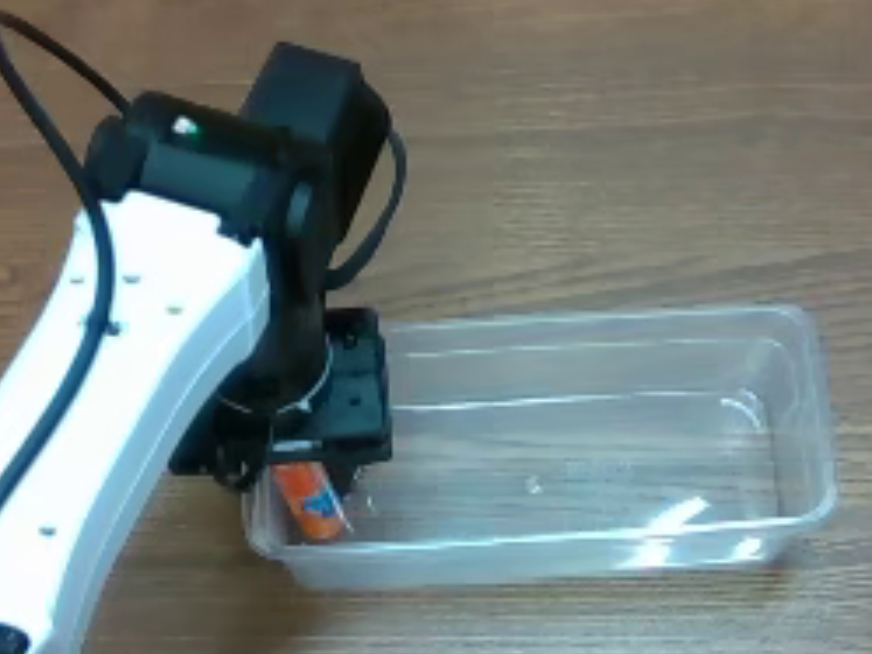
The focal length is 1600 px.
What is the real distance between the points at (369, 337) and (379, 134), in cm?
10.2
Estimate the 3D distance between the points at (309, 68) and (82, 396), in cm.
21.3
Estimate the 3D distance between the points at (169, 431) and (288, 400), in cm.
16.9
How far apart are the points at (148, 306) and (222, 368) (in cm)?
4.5
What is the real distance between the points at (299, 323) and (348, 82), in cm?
10.0
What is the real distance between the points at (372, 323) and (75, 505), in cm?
28.6
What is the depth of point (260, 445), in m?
0.721
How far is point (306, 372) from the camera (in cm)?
68.2
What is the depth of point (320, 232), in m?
0.588
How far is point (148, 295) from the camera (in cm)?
52.0
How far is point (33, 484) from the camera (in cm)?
47.5
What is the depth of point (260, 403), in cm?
68.9
